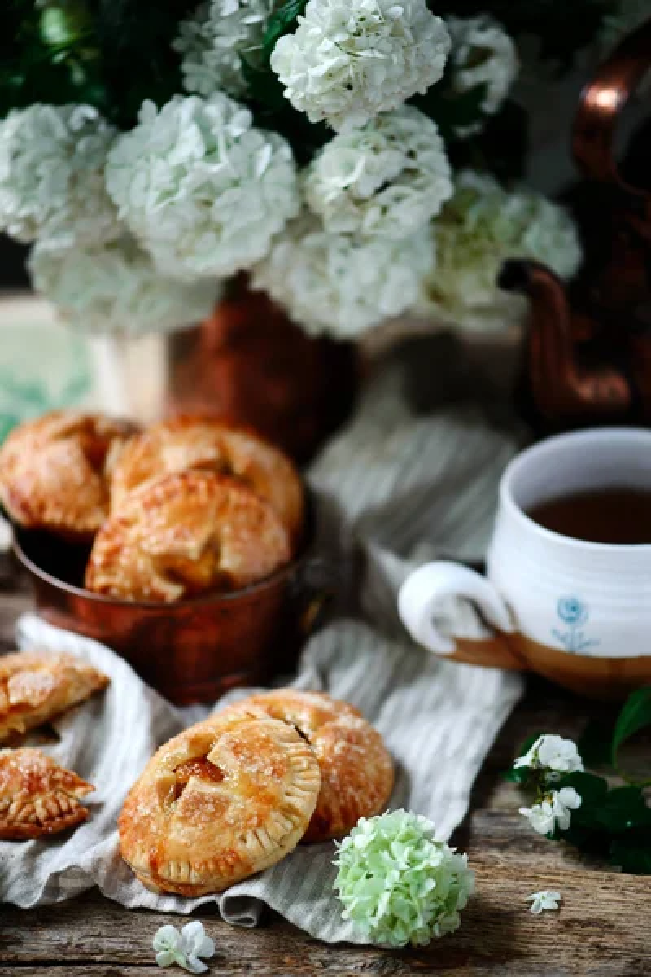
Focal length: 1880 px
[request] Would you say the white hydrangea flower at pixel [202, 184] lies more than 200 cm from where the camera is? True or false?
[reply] False.
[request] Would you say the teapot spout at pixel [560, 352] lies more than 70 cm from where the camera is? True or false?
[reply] True.
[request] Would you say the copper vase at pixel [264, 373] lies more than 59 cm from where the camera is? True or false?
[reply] True.
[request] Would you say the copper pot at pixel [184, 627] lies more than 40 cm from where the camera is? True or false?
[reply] True.
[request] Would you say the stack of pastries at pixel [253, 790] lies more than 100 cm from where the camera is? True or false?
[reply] False.
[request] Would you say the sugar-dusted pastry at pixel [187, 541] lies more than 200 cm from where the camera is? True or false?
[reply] False.
